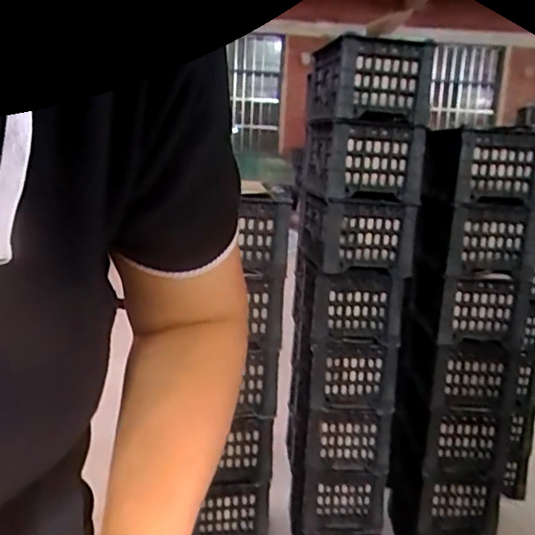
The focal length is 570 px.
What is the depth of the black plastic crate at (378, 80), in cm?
123.4
